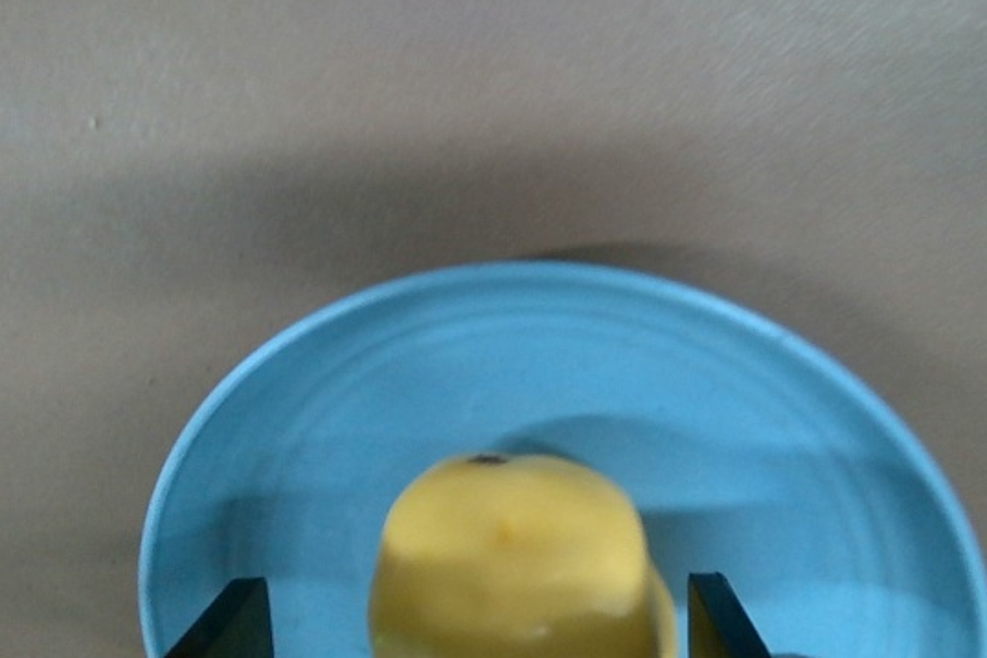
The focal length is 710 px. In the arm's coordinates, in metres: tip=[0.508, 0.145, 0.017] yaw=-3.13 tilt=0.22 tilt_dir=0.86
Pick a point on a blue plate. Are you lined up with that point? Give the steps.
Blue plate: at (771, 473)
Spot straight below the gripper: (481, 598)
Offset right in the image ~ 0.065 m
Offset up in the image ~ 0.028 m
Image right, in the arm's axes = (cos(yaw), sin(yaw)) = (cos(-3.13), sin(-3.13)) = (-1.000, -0.012)
Image up, in the arm's axes = (-sin(yaw), cos(yaw)) = (0.012, -1.000)
Move = offset right * image right + offset up * image up = 0.065 * (-1.000, -0.012) + 0.028 * (0.012, -1.000) = (-0.065, -0.029) m
Target = tip + move = (0.508, 0.145) + (-0.065, -0.029) = (0.443, 0.116) m
Length of the move = sqrt((-0.065)**2 + (-0.029)**2) = 0.071 m
Lined up (within 0.02 m)? 0.071 >= 0.02, so no
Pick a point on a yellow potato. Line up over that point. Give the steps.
Yellow potato: at (521, 616)
Spot straight below the gripper: (481, 598)
Offset right in the image ~ 0.013 m
Offset up in the image ~ 0.013 m (measured in the arm's xy plane; from this camera angle, the point appears below the landing spot)
Image right, in the arm's axes = (cos(yaw), sin(yaw)) = (cos(-3.13), sin(-3.13)) = (-1.000, -0.012)
Image up, in the arm's axes = (-sin(yaw), cos(yaw)) = (0.012, -1.000)
Move = offset right * image right + offset up * image up = 0.013 * (-1.000, -0.012) + 0.013 * (0.012, -1.000) = (-0.013, -0.013) m
Target = tip + move = (0.508, 0.145) + (-0.013, -0.013) = (0.495, 0.132) m
Length of the move = sqrt((-0.013)**2 + (-0.013)**2) = 0.018 m
Lined up already (within 0.02 m)? 0.018 < 0.02, so yes
